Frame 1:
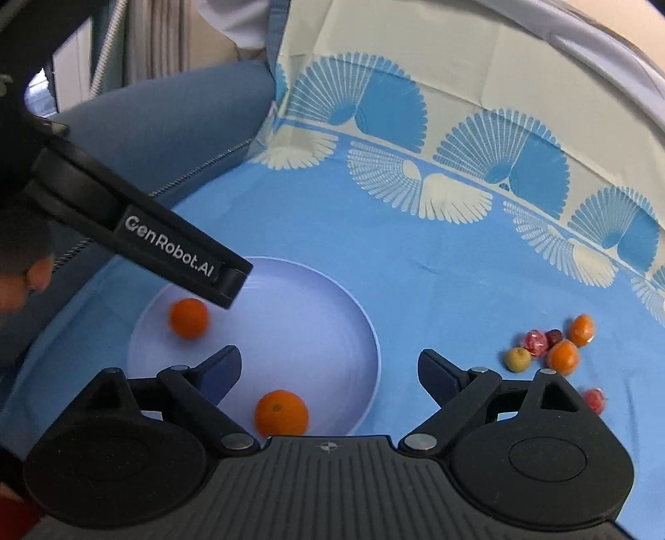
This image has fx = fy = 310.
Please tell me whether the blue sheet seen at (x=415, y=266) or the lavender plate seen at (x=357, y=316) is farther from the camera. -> The blue sheet is the more distant one.
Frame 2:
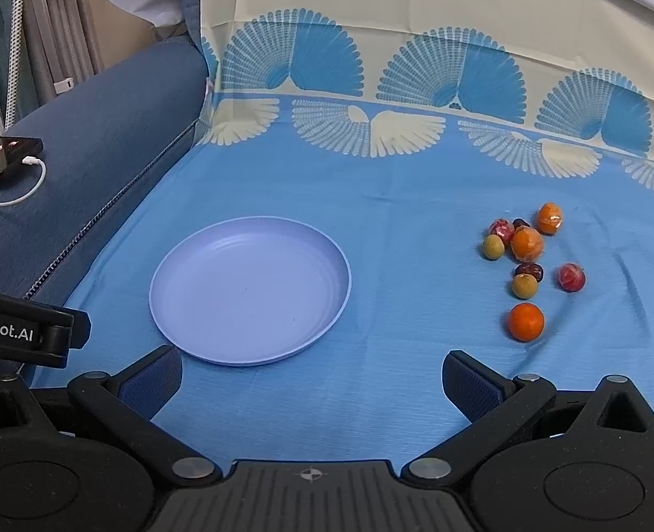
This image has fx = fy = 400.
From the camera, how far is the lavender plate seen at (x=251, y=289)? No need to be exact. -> That's 40 centimeters.
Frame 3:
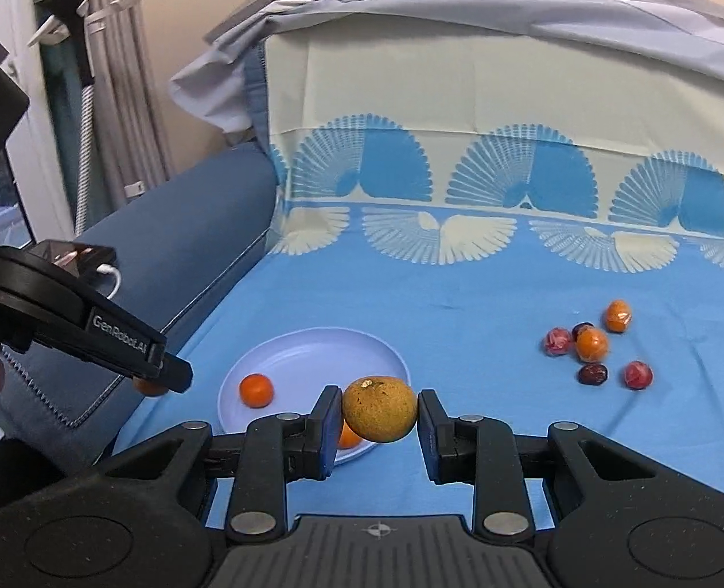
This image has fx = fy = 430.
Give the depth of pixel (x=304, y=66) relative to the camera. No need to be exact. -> Estimated at 73 centimeters.
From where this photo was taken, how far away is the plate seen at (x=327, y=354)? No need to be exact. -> That's 49 centimeters.
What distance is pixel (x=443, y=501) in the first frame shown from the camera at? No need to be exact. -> It's about 4 centimeters away.
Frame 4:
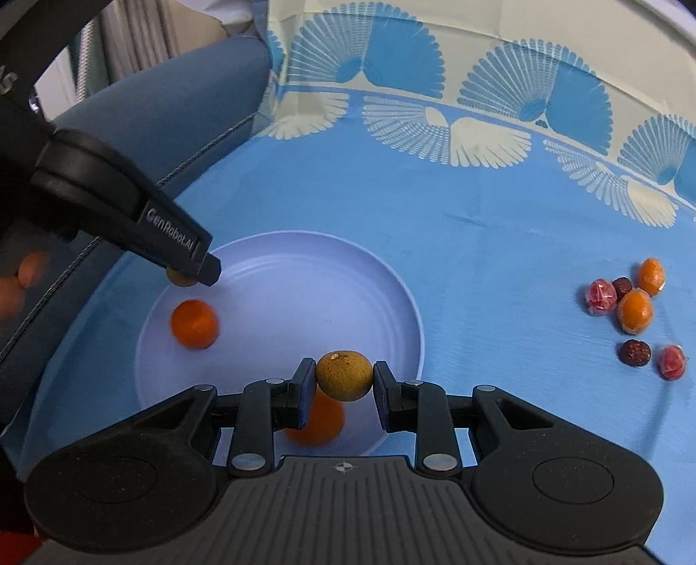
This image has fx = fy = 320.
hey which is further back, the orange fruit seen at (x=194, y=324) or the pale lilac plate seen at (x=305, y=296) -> The pale lilac plate sits farther back.
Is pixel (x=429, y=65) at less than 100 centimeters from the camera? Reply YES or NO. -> YES
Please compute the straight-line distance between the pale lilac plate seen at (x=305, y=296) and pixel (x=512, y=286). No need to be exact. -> Close to 18 centimeters.
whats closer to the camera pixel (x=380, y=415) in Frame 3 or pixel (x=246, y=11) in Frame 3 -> It looks like pixel (x=380, y=415) in Frame 3 is nearer.
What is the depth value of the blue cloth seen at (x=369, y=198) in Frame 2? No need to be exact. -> It's roughly 53 centimeters from the lens.
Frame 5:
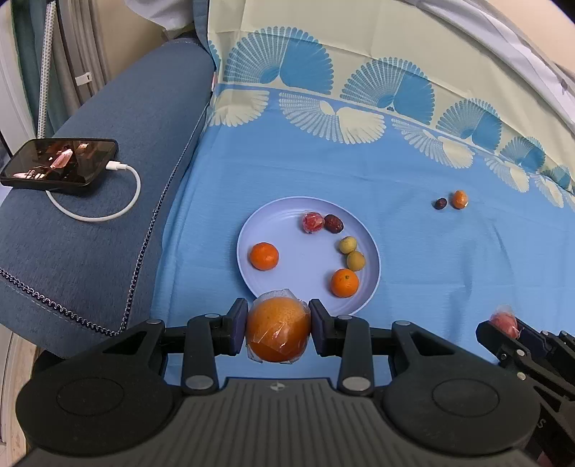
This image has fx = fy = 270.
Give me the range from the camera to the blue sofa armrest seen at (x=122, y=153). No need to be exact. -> I'd estimate 27 centimeters.
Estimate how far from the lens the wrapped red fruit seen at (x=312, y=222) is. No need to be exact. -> About 38 centimeters.
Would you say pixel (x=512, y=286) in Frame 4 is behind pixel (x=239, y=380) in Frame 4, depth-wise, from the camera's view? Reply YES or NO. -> YES
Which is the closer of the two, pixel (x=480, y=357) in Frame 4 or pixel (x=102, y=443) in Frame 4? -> Pixel (x=102, y=443) in Frame 4 is nearer the lens.
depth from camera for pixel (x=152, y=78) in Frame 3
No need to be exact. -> Maybe 100 centimeters.
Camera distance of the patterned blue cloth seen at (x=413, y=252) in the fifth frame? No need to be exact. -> Close to 41 centimeters.
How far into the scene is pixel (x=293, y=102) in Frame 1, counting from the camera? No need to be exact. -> Depth: 52 centimeters.
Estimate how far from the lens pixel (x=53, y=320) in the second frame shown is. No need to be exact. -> Approximately 13 centimeters.
